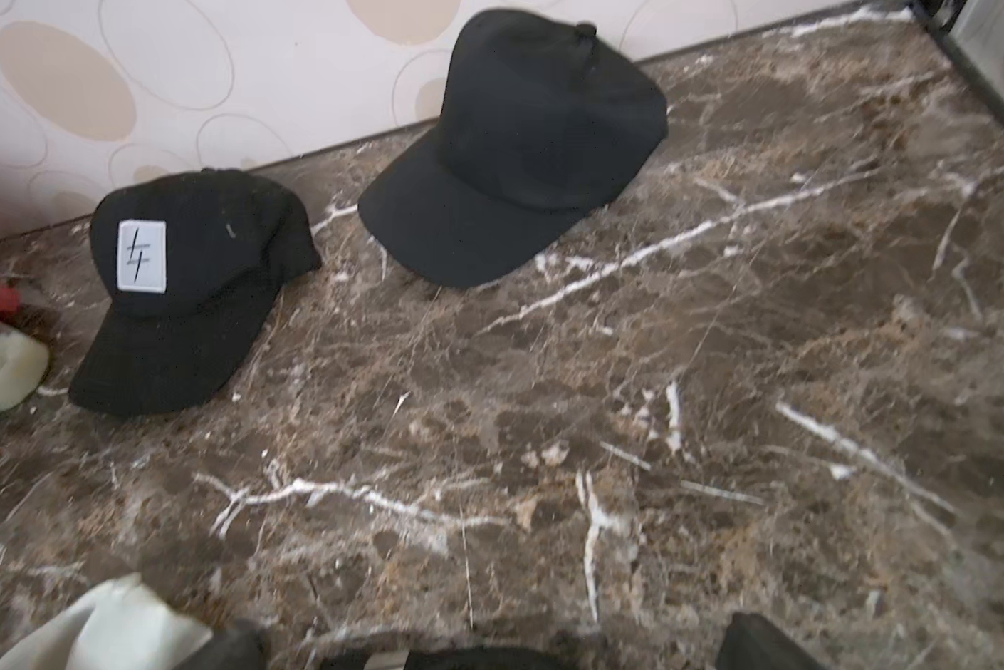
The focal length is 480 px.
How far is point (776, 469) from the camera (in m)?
0.25
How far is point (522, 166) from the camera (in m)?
0.33
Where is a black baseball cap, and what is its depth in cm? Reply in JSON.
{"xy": [552, 124], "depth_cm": 30.8}
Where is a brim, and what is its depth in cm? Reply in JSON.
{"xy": [453, 234], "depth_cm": 35.1}
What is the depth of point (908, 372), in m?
0.25
